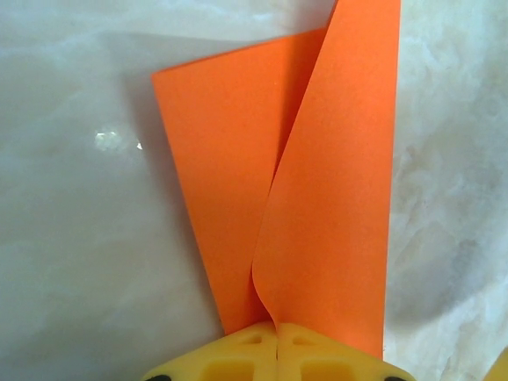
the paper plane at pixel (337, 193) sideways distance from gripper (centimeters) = 1.6 right
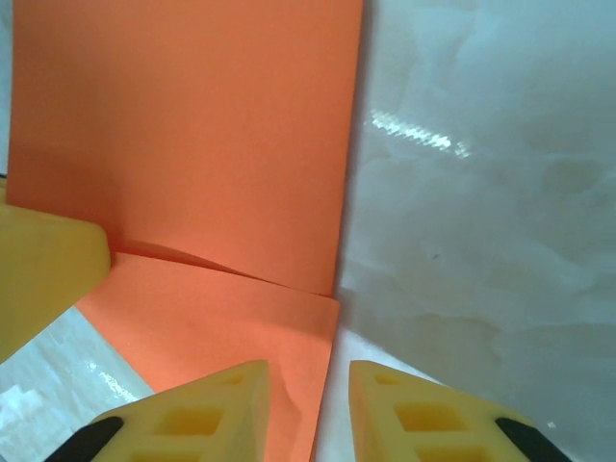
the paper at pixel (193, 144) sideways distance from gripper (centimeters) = 3.5 left
